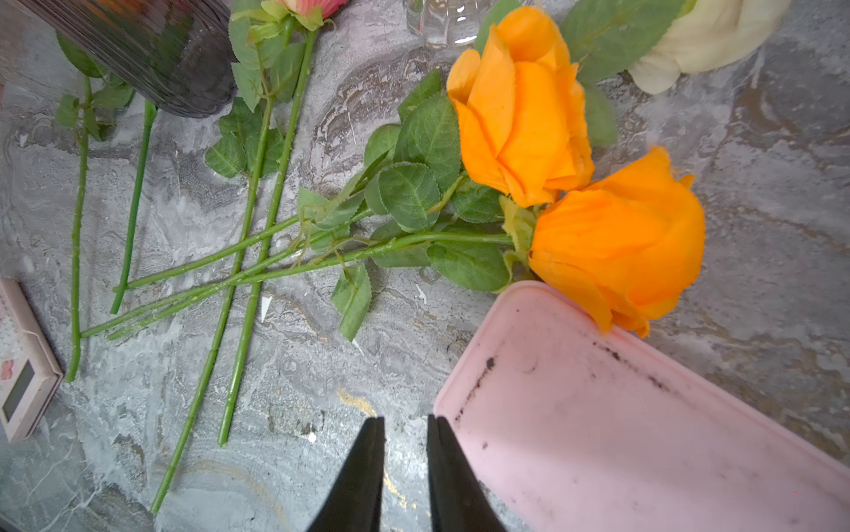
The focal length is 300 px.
Operator: Suppose the robot wants the orange rose at pixel (618, 242) dead centre in its view. Should it rotate the camera right or left?
Robot: right
Operator: If a crop mistakenly cut the orange rose at pixel (618, 242) out of the photo, which half was kept, left or right?
Robot: left
Operator: Would the pink tray at pixel (600, 436) be on the right or left hand side of a person looking over the camera's shoulder?
Robot: right
